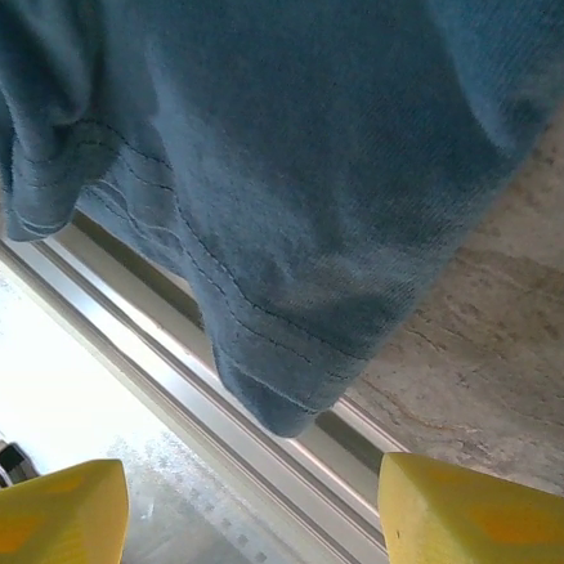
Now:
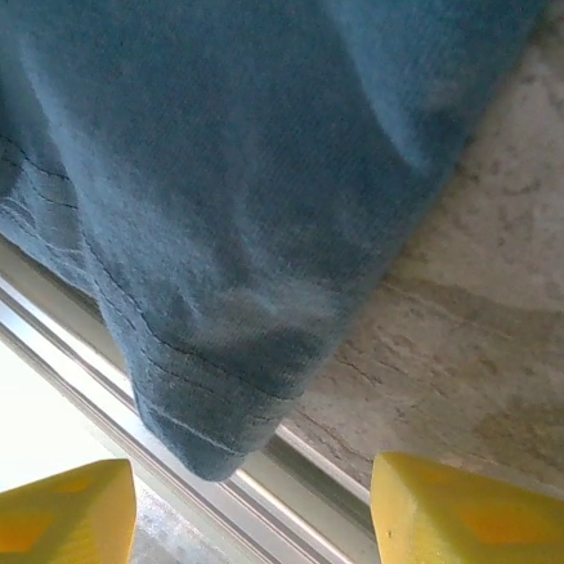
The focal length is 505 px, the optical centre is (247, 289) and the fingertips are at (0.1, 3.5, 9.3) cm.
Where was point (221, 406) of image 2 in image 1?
[300, 365]
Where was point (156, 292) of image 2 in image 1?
[250, 260]
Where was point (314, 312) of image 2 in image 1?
[396, 277]
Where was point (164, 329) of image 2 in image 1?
[256, 292]
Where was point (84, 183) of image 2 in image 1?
[192, 163]
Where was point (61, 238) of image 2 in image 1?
[151, 216]
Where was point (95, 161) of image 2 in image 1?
[207, 143]
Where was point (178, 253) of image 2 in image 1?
[277, 224]
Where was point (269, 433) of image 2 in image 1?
[340, 393]
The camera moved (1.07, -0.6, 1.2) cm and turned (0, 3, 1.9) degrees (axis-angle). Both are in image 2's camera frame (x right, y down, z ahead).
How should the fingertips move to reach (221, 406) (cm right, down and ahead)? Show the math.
In image 1: (300, 365)
Lens distortion: small
With the camera's turn undone = (300, 365) rotated by (0, -3, -1.9) degrees = (276, 363)
Parallax in x = 276 - 221 = 55 px
Pixels from centre = 276 - 247 = 29 px
Depth = (focal length * move right - pixels from centre * move ahead) / parallax = (505 * 1.07 - 29 * 1.2) / 55 = (540.35 - 34.8) / 55 = 505.55 / 55 = 9.2 cm
Right of the camera = (x - centre x) * depth / focal length = (221 - 247) * 9.2 / 505 = -0.5 cm
Down from the camera = (y - centre y) * depth / focal length = (406 - 289) * 9.2 / 505 = 2.1 cm
From the fingertips = (right, down, depth) - fingertips = (-0.5, 2.1, 9.2) - (0.1, 3.5, 9.3) = (-0.6, -1.4, -0.1) cm
Between the fingers? maybe
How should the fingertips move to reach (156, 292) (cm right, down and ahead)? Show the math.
In image 1: (250, 260)
Lens distortion: small
With the camera's turn undone = (250, 260) rotated by (0, -3, -1.9) degrees = (223, 260)
Parallax in x = 223 - 156 = 67 px
Pixels from centre = 223 - 247 = -24 px
Depth = (focal length * move right - pixels from centre * move ahead) / parallax = (505 * 1.07 - (-24) * 1.2) / 67 = (540.35 - (-28.8)) / 67 = 569.15 / 67 = 8.5 cm
Right of the camera = (x - centre x) * depth / focal length = (156 - 247) * 8.5 / 505 = -1.5 cm
Down from the camera = (y - centre y) * depth / focal length = (292 - 289) * 8.5 / 505 = 0.1 cm
From the fingertips = (right, down, depth) - fingertips = (-1.5, 0.1, 8.5) - (0.1, 3.5, 9.3) = (-1.6, -3.4, -0.8) cm
Between the fingers? no
